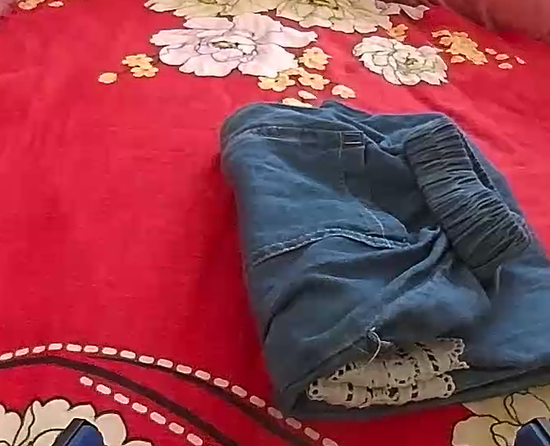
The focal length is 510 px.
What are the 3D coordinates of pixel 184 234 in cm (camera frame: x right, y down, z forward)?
(-5.0, 0.5, 27.6)

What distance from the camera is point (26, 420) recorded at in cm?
18.2

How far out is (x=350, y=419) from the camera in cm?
19.7

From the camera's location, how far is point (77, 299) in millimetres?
234

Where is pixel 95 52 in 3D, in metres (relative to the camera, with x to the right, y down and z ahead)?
(-0.175, -0.171, 0.453)

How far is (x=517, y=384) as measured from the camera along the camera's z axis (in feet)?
0.681

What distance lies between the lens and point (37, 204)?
28.5 cm

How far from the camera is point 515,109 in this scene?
0.483m

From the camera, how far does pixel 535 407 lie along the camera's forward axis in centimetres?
20.4

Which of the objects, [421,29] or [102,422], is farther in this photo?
[421,29]

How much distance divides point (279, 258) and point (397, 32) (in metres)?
0.468

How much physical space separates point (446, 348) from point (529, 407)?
5.8 cm

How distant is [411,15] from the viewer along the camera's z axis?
2.044ft

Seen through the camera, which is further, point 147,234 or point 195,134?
point 195,134

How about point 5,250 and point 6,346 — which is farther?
point 5,250

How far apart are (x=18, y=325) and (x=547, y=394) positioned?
0.260 metres

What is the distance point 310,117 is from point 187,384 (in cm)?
16.7
